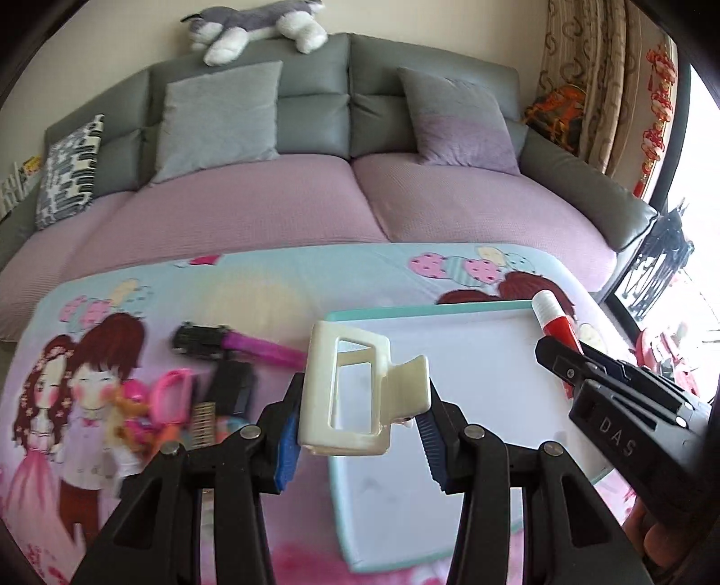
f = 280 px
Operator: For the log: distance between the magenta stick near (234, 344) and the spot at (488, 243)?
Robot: roughly 440 mm
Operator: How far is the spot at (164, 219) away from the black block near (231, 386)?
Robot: roughly 464 mm
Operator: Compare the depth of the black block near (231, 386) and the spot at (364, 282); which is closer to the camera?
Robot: the black block near (231, 386)
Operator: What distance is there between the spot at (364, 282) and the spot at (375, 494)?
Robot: roughly 243 mm
